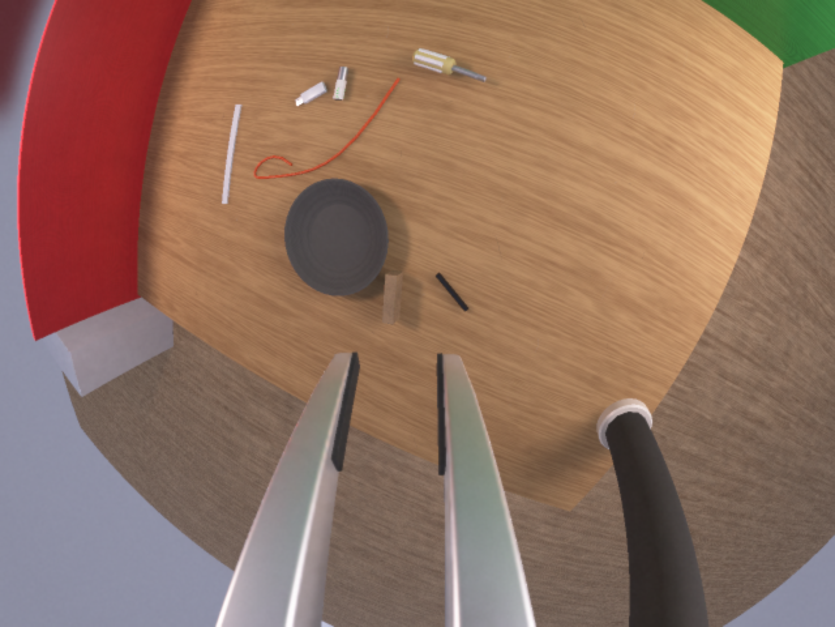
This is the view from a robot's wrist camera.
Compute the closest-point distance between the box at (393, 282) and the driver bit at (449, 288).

~5 cm.

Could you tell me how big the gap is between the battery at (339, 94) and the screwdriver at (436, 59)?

~9 cm.

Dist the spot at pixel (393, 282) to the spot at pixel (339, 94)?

~28 cm.

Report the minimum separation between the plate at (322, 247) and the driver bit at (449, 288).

~7 cm.

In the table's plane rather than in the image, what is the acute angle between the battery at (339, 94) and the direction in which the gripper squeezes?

~80 deg.

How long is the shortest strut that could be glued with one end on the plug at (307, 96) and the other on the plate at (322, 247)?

~13 cm.

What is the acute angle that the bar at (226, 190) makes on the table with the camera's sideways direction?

~78 deg.

